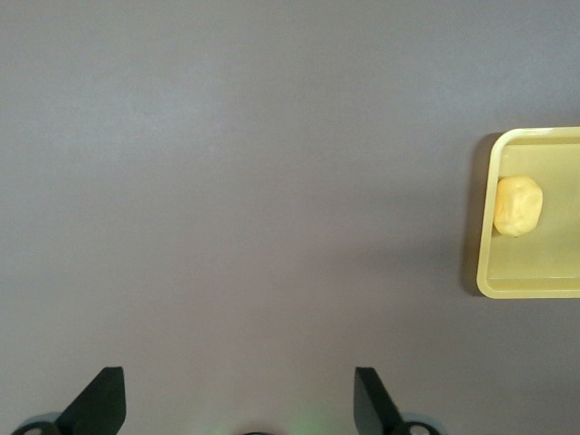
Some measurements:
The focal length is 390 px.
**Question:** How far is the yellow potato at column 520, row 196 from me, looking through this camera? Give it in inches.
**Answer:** 22.3in.

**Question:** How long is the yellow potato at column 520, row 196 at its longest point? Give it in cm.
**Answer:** 9.1cm.

